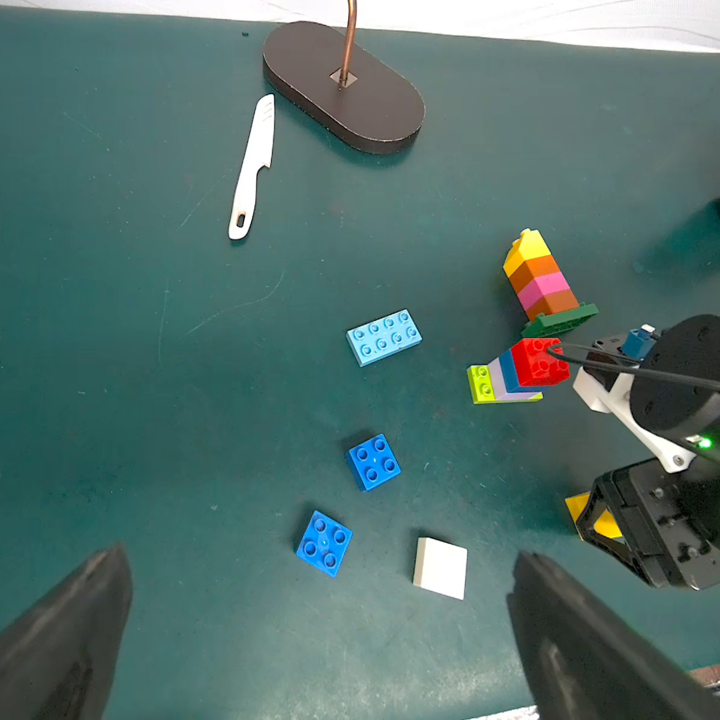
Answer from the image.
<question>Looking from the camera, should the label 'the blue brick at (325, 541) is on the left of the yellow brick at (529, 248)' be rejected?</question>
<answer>No.</answer>
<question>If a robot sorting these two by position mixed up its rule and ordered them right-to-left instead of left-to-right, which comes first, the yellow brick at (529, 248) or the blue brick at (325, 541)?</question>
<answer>The yellow brick.</answer>
